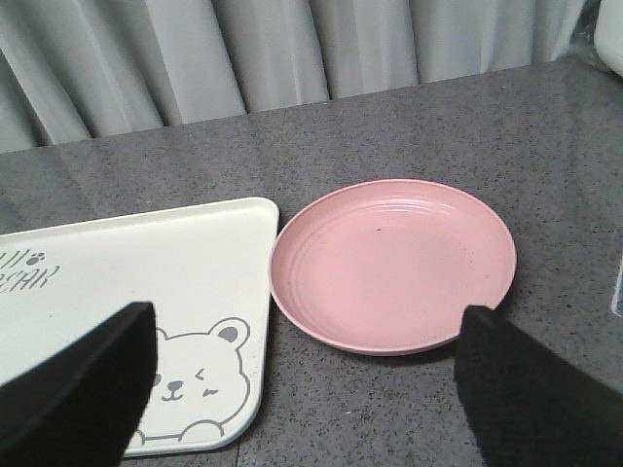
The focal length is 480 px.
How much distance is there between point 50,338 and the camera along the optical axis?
42.9 cm

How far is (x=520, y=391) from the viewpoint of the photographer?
9.2 cm

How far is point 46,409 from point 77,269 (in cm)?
47.0

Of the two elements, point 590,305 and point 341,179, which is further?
point 341,179

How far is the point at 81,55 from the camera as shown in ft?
2.291

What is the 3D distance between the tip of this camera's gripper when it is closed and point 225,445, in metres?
0.242

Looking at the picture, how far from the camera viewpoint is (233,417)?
0.334 metres

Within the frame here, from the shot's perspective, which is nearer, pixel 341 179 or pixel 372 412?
pixel 372 412

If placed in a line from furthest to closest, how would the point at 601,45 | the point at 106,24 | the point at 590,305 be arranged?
1. the point at 106,24
2. the point at 601,45
3. the point at 590,305

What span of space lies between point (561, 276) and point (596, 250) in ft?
0.143

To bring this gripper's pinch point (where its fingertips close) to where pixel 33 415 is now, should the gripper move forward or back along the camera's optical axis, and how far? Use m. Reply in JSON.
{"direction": "back", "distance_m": 0.051}

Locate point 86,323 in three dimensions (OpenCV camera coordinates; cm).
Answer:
(-20.1, 9.3, 43.5)

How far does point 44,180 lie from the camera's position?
0.682 m

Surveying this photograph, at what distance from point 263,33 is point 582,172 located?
1.446 feet

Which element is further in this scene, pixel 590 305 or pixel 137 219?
pixel 137 219

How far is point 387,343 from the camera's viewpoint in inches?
13.85

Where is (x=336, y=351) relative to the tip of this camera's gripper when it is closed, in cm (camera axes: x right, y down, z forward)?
(1.8, 7.0, 24.4)

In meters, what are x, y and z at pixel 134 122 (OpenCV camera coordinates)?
(-0.272, -0.150, 0.746)

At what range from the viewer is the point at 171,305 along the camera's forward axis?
43.1cm

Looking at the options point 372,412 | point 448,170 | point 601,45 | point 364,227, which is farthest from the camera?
point 601,45

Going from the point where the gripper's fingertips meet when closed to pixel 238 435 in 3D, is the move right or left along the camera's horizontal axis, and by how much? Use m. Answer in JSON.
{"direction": "left", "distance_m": 0.049}

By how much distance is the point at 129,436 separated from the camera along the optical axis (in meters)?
0.105

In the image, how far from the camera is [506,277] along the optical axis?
1.168 feet

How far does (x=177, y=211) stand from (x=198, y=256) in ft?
0.262

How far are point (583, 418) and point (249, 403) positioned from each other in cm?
29.6

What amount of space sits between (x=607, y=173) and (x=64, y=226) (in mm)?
571

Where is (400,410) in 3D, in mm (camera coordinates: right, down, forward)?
(59, 126, 321)
